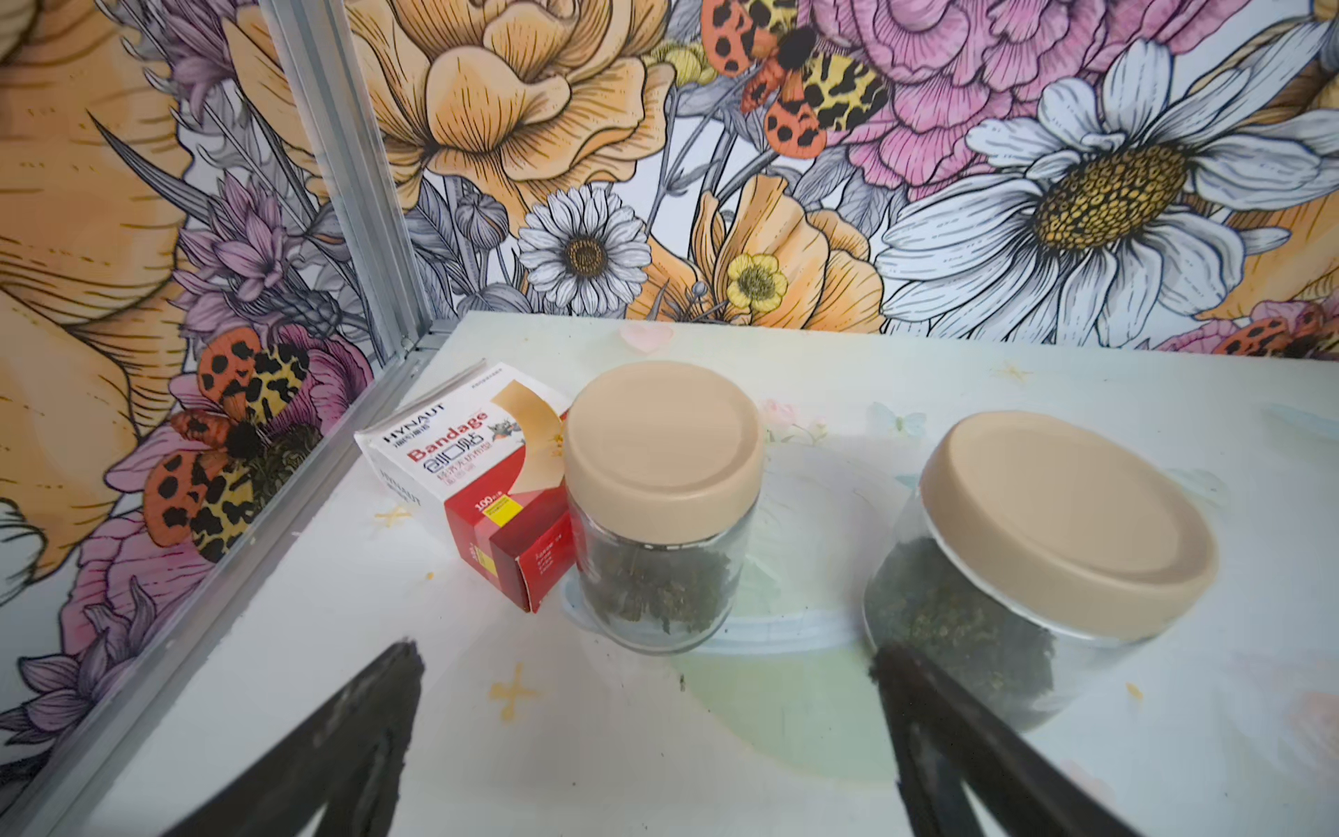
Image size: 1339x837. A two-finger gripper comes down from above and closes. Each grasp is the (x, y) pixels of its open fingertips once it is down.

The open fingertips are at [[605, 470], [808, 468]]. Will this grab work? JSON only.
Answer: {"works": false, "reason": "finger_hits_object"}

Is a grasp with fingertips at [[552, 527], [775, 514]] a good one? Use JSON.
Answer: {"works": true}

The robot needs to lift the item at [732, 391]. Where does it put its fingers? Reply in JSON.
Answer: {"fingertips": [[559, 474], [767, 485]]}

